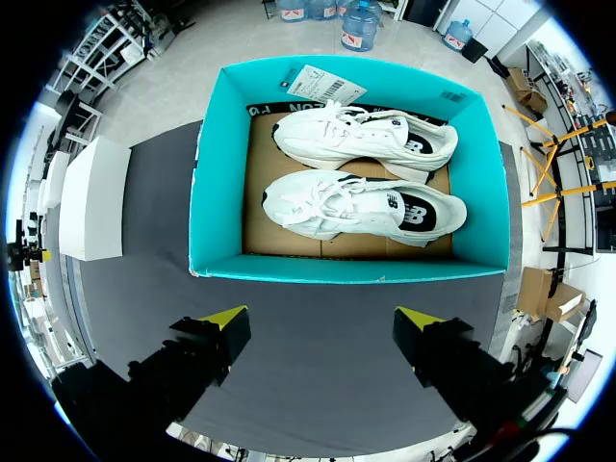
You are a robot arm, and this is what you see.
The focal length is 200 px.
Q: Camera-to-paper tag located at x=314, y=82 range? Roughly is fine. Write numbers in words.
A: nine inches
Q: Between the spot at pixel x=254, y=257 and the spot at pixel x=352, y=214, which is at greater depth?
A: the spot at pixel x=254, y=257
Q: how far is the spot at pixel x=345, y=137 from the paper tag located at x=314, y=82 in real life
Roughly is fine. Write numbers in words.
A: four inches
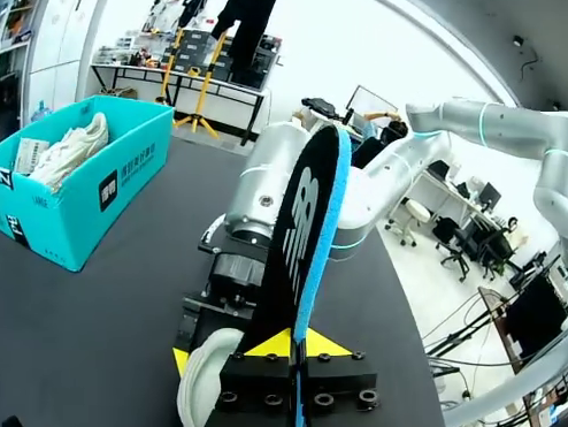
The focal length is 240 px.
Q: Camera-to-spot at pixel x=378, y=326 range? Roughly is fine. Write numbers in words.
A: seventeen inches
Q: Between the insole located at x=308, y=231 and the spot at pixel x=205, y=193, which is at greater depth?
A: the spot at pixel x=205, y=193
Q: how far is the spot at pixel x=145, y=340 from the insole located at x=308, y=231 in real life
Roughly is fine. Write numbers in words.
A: twelve inches
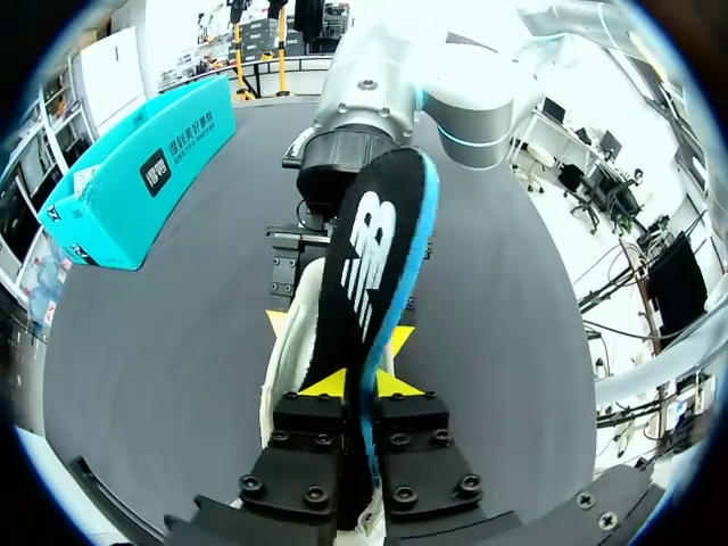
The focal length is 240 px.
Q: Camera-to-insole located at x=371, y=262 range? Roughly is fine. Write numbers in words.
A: four inches
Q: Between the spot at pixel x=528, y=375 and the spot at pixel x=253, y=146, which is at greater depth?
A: the spot at pixel x=253, y=146
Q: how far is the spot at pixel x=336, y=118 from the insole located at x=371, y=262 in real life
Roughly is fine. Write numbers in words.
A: six inches
